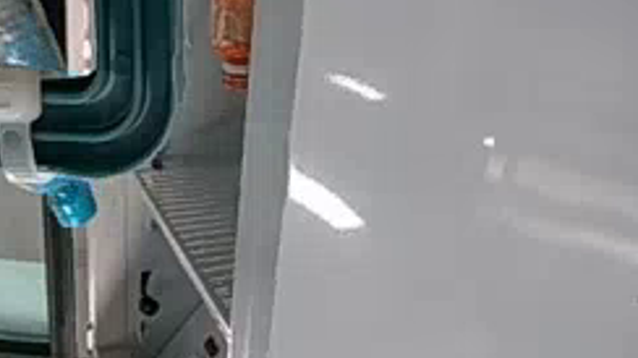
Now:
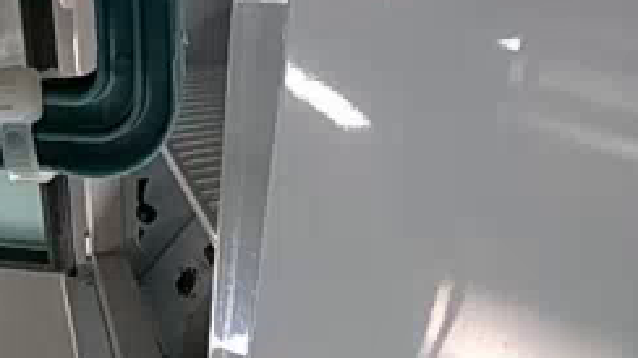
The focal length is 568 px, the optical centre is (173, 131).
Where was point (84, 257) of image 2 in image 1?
[86, 351]
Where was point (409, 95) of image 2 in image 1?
[398, 193]
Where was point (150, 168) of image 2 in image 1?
[154, 260]
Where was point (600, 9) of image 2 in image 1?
[551, 122]
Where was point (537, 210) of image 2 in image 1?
[518, 295]
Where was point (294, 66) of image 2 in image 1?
[303, 169]
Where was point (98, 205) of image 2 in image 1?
[101, 297]
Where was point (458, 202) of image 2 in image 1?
[447, 287]
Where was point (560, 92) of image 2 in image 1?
[527, 191]
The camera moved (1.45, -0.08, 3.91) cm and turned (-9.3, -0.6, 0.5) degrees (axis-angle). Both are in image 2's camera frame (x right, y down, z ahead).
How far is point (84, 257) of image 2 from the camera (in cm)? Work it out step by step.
Match in image 1: (86, 351)
Lens distortion: small
Corrected for the turn = (86, 351) rotated by (9.3, 0.6, -0.5) degrees = (97, 251)
Parallax in x = 97 - 84 = 13 px
Pixels from centre = 97 - 173 = -76 px
Depth = (focal length · move right - pixels from centre · move ahead) / parallax = (568 · 1.45 - (-76) · 3.91) / 13 = (823.6 - (-297.16)) / 13 = 1120.76 / 13 = 86.2 cm
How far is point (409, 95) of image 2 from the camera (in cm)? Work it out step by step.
Match in image 1: (398, 193)
Lens distortion: small
Corrected for the turn = (398, 193) rotated by (9.3, 0.6, -0.5) degrees = (404, 99)
Parallax in x = 404 - 409 = -5 px, too small to triangulate
Depth by eye ≈ 20.2 cm
